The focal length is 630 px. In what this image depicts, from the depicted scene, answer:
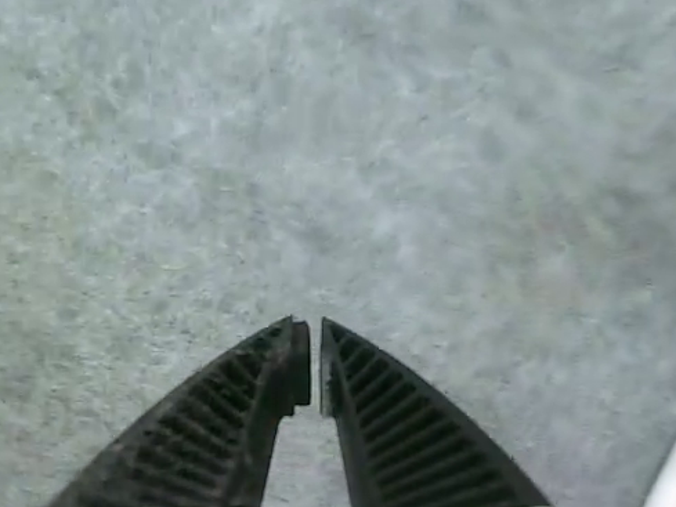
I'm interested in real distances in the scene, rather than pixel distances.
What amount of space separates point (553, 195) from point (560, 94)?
0.027m

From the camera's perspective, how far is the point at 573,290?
18.3cm

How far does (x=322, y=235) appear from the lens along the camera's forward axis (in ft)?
0.594

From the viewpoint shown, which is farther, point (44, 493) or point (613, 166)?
point (44, 493)

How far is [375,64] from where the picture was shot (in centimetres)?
16.7

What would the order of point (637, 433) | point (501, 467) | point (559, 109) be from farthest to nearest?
point (637, 433) > point (559, 109) > point (501, 467)

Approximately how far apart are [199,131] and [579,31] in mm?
104

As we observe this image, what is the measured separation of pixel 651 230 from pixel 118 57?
0.154 metres

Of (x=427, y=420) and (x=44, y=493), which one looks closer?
(x=427, y=420)

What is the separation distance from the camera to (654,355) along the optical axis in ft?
0.618

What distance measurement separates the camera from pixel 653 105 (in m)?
0.167

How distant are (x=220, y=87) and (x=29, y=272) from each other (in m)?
0.081

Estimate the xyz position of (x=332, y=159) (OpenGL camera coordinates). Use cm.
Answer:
(-0.2, 2.6, -17.5)

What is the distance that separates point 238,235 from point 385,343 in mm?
55

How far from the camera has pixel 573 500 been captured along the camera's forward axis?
0.673 feet

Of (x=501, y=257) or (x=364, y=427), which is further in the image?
(x=501, y=257)

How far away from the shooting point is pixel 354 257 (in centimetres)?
18.3

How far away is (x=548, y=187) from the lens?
174 millimetres

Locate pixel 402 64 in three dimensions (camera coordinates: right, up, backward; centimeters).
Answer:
(1.7, 5.0, -16.6)

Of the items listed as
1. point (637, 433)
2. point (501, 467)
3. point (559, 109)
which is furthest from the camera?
point (637, 433)

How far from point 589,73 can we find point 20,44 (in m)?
0.151

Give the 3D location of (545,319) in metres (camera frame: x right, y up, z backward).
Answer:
(0.062, -0.020, -0.186)

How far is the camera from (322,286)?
18.6 cm
